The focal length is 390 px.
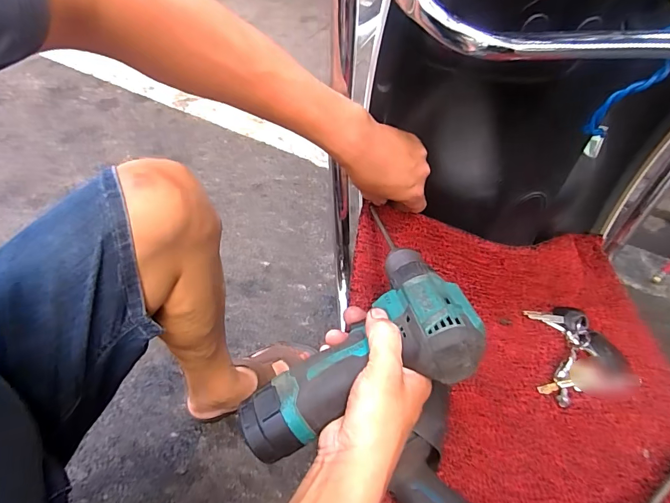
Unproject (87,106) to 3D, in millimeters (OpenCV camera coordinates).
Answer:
(-827, -484, 1309)

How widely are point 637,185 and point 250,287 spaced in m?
0.724

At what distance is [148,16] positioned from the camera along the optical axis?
0.274 m

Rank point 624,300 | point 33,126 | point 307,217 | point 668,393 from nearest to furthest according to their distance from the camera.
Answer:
point 668,393
point 624,300
point 307,217
point 33,126

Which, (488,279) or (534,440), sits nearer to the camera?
(534,440)

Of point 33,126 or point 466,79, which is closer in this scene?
point 466,79

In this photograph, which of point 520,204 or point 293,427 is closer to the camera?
point 293,427

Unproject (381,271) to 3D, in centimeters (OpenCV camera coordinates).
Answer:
(5.9, 2.5, 49.2)

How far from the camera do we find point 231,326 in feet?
2.751

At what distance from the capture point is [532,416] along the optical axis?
1.436 feet

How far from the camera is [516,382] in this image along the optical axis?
1.529 ft

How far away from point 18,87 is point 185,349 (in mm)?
1384

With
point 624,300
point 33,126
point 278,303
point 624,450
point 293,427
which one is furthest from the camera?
point 33,126

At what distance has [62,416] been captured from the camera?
38.2 centimetres

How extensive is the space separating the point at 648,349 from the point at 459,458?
11.90 inches

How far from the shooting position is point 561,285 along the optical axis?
1.764 feet

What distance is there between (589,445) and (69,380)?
0.532 metres

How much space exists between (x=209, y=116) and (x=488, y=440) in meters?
1.270

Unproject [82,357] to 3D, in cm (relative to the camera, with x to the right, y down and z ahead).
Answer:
(-23.9, 10.0, 37.1)

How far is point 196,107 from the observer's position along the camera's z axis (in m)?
1.342

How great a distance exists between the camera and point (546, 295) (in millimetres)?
539

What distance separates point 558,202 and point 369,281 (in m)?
0.256

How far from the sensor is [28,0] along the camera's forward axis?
22.5 centimetres
